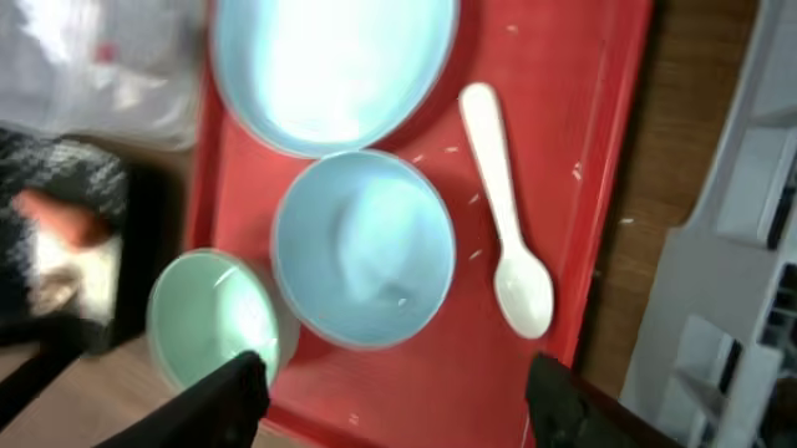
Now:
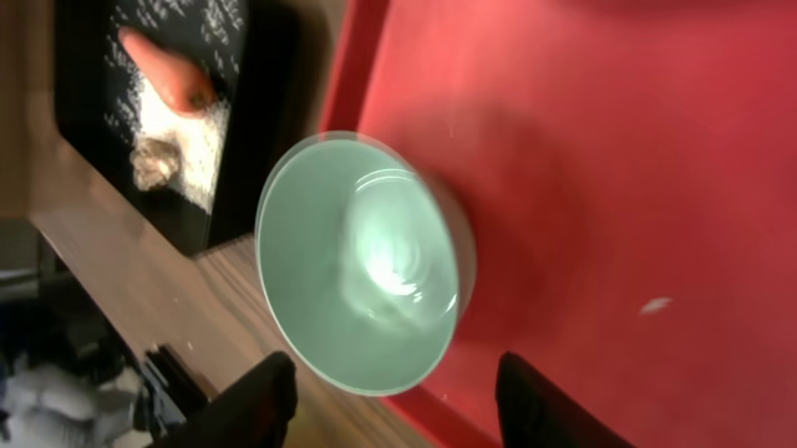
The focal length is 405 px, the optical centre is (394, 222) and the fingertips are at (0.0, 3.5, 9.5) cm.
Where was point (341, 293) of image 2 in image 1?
[218, 353]
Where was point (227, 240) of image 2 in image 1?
[126, 340]
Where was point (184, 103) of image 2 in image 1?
[81, 240]
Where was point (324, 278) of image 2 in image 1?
[205, 347]
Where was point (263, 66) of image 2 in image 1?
[142, 207]
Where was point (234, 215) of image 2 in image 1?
[129, 319]
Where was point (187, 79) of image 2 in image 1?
[83, 222]
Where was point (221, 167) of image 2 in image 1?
[118, 282]
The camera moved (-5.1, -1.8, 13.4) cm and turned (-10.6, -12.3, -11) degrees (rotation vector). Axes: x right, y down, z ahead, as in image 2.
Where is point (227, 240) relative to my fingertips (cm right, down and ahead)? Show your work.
Match in image 1: (126, 340)
Lens distortion: small
Without the rotation = (126, 340) rotated by (10.6, 12.3, 11) degrees = (233, 216)
Disparity in y = 216 - 240 = -24 px
Pixels from centre = 216 - 222 = -6 px
Depth = (focal length × move down - pixels from centre × move ahead) / disparity = (405 × (-1.8) - (-6) × 13.4) / (-24) = (-729 - (-80.4)) / (-24) = -648.6 / (-24) = 27.0 cm
Right of the camera = (x - centre x) × depth / focal length = (227 - 394) × 27.0 / 405 = -11.1 cm
Down from the camera = (y - centre y) × depth / focal length = (240 - 222) × 27.0 / 405 = 1.2 cm
Offset = (right, down, depth) - fingertips = (-11.1, 1.2, 27.0) - (0.0, 3.5, 9.5) = (-11.1, -2.3, 17.5) cm
Between the fingers? no
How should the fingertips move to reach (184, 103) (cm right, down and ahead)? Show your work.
Match in image 1: (81, 240)
Lens distortion: small, but the point shifts too little to triangulate reliably
Depth by eye ≈ 27.7 cm
Right of the camera = (x - centre x) × depth / focal length = (184 - 394) × 27.7 / 405 = -14.4 cm
Down from the camera = (y - centre y) × depth / focal length = (103 - 222) × 27.7 / 405 = -8.1 cm
Offset = (right, down, depth) - fingertips = (-14.4, -8.1, 27.7) - (0.0, 3.5, 9.5) = (-14.4, -11.6, 18.2) cm
Between the fingers? no
